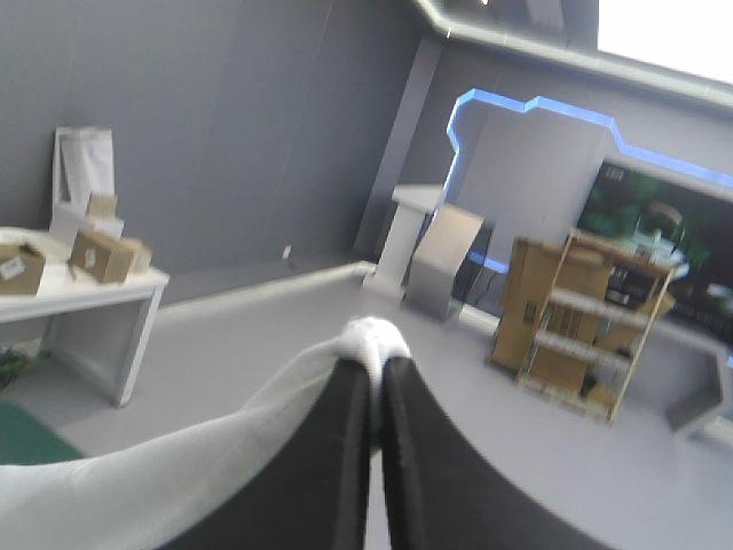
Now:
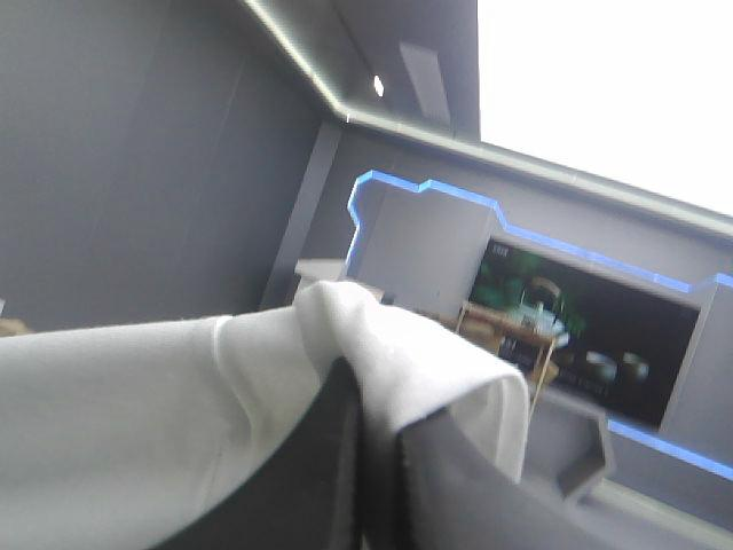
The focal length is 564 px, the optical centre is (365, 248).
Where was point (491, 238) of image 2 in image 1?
[605, 161]
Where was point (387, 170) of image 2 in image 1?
[491, 88]
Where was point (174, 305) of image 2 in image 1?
[277, 229]
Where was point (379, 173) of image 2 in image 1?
[482, 92]
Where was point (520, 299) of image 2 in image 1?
[635, 227]
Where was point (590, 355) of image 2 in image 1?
[712, 288]
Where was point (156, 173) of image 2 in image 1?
[255, 98]
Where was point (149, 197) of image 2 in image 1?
[250, 122]
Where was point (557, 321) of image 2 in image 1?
[676, 250]
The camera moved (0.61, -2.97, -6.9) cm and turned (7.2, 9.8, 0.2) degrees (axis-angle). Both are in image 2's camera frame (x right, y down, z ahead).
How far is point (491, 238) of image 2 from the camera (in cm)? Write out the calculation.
Match in image 1: (605, 161)
Lens distortion: small
With the camera's turn undone = (605, 161) rotated by (-7.2, -9.8, -0.2) degrees = (496, 235)
Disparity in x = 496 - 491 = 5 px, too small to triangulate
Depth ~ 608.5 cm
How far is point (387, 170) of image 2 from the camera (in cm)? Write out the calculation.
Match in image 1: (491, 88)
Lens distortion: small
With the camera's turn undone = (491, 88) rotated by (-7.2, -9.8, -0.2) degrees = (390, 165)
Disparity in y = 165 - 170 = -5 px, too small to triangulate
Depth ~ 647.4 cm
